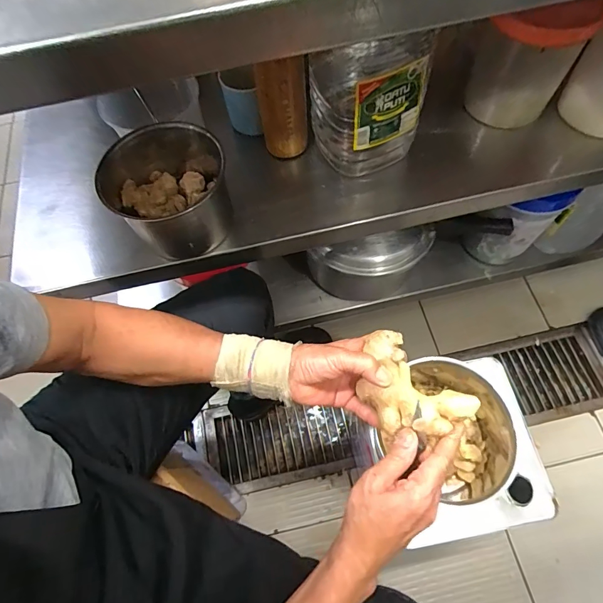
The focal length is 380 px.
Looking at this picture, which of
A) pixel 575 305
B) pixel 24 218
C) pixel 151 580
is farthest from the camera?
pixel 575 305

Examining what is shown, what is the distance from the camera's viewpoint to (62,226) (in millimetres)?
578

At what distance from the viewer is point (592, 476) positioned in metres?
0.882

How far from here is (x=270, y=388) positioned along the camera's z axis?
1.464 ft

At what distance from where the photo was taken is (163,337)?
0.439 meters

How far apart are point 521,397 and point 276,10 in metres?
1.038

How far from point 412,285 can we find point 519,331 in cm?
40.8

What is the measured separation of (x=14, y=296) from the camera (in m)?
0.341

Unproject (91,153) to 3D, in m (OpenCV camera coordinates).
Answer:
(-0.346, -0.244, 0.632)

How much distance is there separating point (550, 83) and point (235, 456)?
973mm

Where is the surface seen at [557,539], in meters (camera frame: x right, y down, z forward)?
(0.563, 0.523, 0.842)

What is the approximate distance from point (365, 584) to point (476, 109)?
2.228 ft

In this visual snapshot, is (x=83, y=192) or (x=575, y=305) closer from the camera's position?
(x=83, y=192)

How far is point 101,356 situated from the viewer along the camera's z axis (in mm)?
425

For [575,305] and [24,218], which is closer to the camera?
[24,218]

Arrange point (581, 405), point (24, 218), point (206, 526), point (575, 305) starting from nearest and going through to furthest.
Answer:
point (206, 526) < point (24, 218) < point (581, 405) < point (575, 305)

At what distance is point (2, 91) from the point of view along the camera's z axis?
252 millimetres

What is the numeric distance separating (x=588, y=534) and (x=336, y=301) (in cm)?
75.0

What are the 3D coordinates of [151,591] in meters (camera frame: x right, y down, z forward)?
(-0.164, 0.316, 0.418)

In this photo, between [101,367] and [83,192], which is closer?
[101,367]

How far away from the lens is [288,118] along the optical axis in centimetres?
55.4

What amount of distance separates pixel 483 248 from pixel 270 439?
0.686 m

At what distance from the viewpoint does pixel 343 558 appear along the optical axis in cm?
37.0
